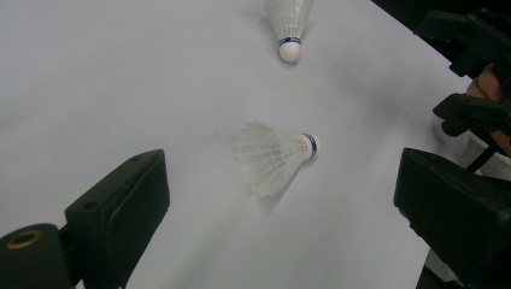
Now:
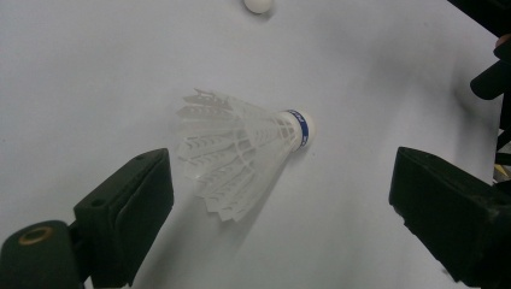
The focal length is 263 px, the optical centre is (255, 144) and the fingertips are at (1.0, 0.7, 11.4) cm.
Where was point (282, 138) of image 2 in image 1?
[300, 151]
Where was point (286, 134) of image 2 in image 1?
[302, 149]
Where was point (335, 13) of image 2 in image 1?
[346, 62]
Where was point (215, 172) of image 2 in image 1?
[256, 169]
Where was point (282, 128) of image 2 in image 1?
[300, 145]
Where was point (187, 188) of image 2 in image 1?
[240, 177]
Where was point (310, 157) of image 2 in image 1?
[317, 164]
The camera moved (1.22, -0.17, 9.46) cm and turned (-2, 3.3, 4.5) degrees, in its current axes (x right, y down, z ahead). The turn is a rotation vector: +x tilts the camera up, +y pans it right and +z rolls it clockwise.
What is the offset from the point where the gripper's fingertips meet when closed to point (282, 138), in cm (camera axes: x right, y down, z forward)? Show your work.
Same point in image 1: (300, 151)
Lens distortion: small
With the camera's turn undone = (300, 151) rotated by (2, -3.3, -4.5) degrees = (285, 139)
Disparity in x = 285 - 282 = 3 px, too small to triangulate
Depth by eye ≈ 14.3 cm
Right of the camera = (x - centre x) · depth / focal length = (282 - 255) · 14.3 / 263 = 1.5 cm
Down from the camera = (y - centre y) · depth / focal length = (138 - 144) · 14.3 / 263 = -0.3 cm
Offset = (right, down, depth) - fingertips = (1.5, -0.3, 14.3) - (1.0, 0.7, 11.4) = (0.5, -1.0, 2.9) cm
Would the fingertips close on that exact spot? no
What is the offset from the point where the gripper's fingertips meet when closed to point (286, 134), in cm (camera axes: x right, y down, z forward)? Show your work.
Same point in image 1: (302, 149)
Lens distortion: small
With the camera's turn undone = (302, 149) rotated by (2, -3.3, -4.5) degrees = (286, 137)
Disparity in y = 137 - 134 = 3 px, too small to triangulate
Depth by eye ≈ 14.5 cm
Right of the camera = (x - centre x) · depth / focal length = (286 - 255) · 14.5 / 263 = 1.7 cm
Down from the camera = (y - centre y) · depth / focal length = (134 - 144) · 14.5 / 263 = -0.6 cm
Offset = (right, down, depth) - fingertips = (1.7, -0.6, 14.5) - (1.0, 0.7, 11.4) = (0.7, -1.3, 3.1) cm
Would the fingertips close on that exact spot? no
